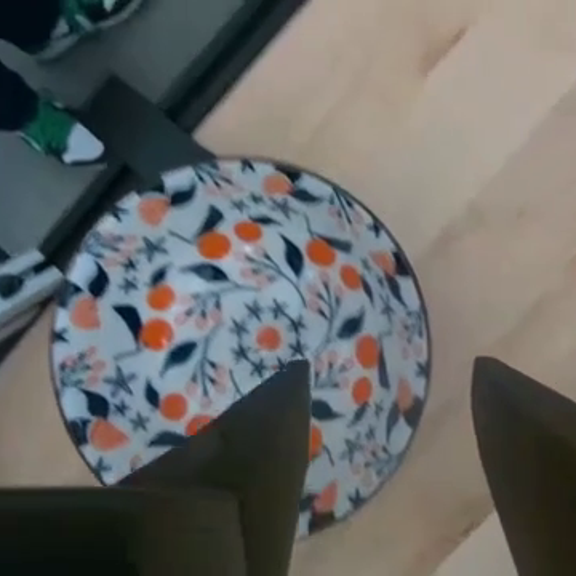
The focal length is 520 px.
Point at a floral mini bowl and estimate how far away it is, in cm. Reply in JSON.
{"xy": [239, 272], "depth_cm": 19.6}
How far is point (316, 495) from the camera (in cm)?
16.3
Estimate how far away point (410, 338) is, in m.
0.155
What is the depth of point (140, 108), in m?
0.211
